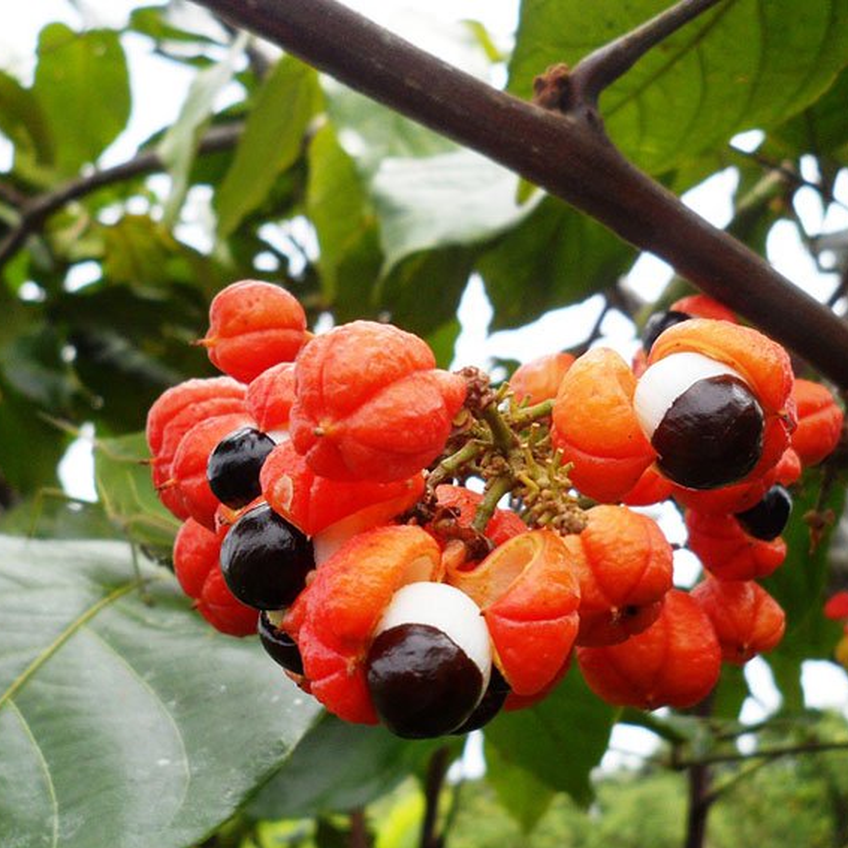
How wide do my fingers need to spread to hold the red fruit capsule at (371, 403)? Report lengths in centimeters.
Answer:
I'd say 2 centimeters.
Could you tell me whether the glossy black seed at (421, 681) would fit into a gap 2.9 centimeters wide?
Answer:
yep
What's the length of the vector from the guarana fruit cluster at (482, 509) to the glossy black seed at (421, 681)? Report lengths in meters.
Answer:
roughly 0.03 meters
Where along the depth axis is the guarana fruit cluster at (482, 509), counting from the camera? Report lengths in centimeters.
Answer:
Estimated at 21 centimeters.
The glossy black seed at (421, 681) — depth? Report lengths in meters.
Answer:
0.19 meters from the camera.
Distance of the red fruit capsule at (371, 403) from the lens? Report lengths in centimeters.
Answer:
Estimated at 20 centimeters.
